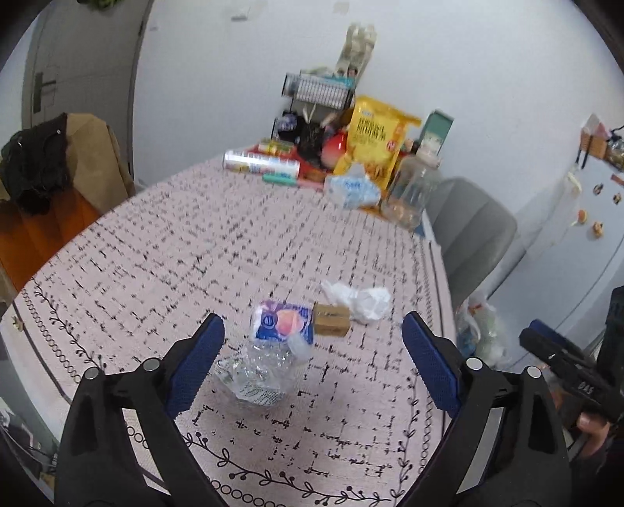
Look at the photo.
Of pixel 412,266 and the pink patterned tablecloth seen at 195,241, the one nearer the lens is the pink patterned tablecloth seen at 195,241.
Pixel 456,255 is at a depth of 0.789 metres.
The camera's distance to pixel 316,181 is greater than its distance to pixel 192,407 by 0.457 metres.
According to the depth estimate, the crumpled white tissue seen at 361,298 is 0.291 metres from the camera.
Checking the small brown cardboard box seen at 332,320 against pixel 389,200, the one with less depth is the small brown cardboard box seen at 332,320.
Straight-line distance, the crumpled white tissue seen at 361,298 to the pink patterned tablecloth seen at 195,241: 0.269 metres.
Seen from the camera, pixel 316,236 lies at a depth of 0.459 metres.
